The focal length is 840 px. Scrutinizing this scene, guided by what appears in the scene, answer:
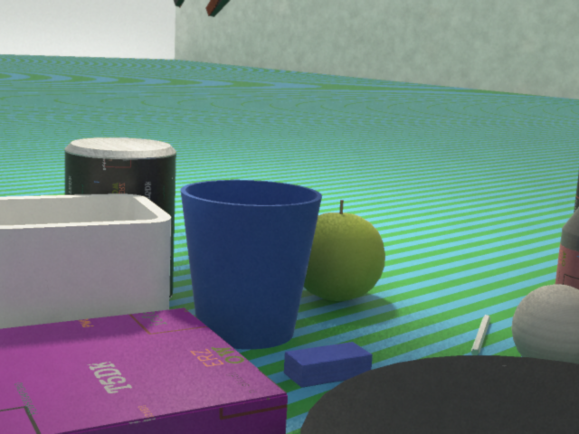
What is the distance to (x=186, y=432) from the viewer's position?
348 millimetres

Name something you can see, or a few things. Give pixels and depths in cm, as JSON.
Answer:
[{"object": "ball", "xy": [558, 325], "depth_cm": 46.9}, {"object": "bin", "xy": [64, 259], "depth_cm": 44.8}, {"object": "cup", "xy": [249, 256], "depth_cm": 49.0}]

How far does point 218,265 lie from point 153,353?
100 millimetres

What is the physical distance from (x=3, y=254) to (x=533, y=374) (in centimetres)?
28.4

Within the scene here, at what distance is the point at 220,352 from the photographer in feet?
1.350

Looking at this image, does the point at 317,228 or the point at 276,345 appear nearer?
the point at 276,345

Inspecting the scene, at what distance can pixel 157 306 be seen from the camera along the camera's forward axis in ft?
1.564

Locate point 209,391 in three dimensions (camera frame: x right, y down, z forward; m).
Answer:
(-0.035, 0.076, 0.365)

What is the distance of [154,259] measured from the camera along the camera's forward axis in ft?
1.539

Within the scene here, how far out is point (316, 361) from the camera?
18.18 inches

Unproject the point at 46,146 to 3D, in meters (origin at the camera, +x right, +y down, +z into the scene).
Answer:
(-0.376, -0.109, 1.310)

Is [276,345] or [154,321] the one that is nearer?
[154,321]

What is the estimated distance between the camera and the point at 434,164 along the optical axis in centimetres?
135.4

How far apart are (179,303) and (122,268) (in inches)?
5.28

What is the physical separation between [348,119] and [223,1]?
1283 mm

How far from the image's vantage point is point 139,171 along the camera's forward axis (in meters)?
0.544

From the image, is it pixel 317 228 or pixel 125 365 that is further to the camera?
pixel 317 228

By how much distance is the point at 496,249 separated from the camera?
0.800m
